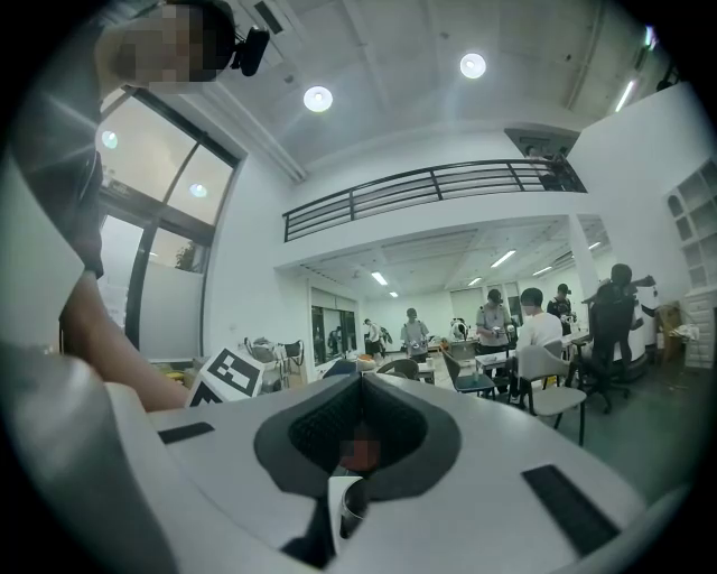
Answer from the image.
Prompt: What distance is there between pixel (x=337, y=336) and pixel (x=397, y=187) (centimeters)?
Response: About 517.4 cm.

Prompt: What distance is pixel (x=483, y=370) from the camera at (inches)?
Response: About 73.4 in.

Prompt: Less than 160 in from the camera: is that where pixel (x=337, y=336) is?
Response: No.

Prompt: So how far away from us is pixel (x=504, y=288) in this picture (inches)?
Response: About 263.8 in.

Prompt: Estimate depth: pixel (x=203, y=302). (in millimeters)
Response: About 2129 mm.

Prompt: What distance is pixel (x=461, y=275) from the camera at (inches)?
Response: About 223.9 in.

